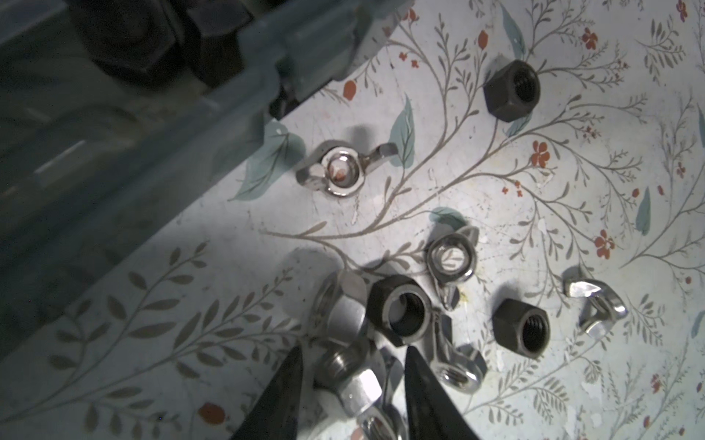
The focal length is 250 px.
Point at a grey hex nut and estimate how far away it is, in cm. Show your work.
Pixel: (512, 89)
Edge pixels: (498, 71), (527, 114)
Size in pixels = sqrt((527 - 498)**2 + (114 - 71)**2) = 52 px
Real size ~ 2.5 cm
Depth = focal length * real size / size in pixels = 250 * 2.5 / 52 = 12.0 cm
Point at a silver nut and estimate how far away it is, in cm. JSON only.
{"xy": [346, 381], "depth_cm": 7.9}
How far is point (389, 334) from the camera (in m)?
0.097
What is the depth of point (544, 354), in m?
0.139
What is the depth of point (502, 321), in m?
0.122
